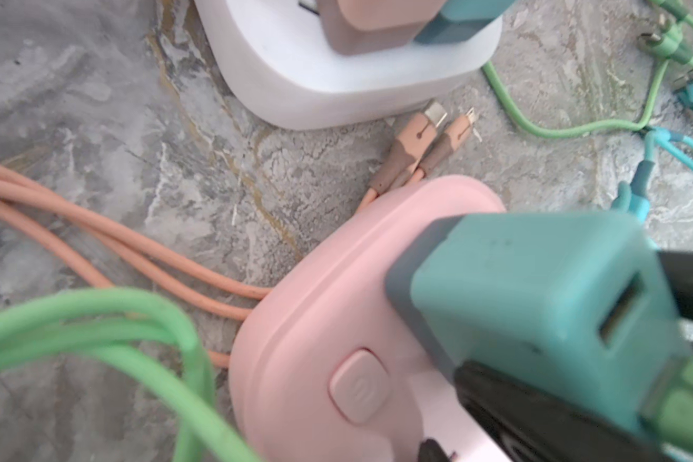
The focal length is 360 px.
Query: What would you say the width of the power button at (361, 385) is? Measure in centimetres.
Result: 1.5
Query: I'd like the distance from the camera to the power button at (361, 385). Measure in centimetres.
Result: 8.8
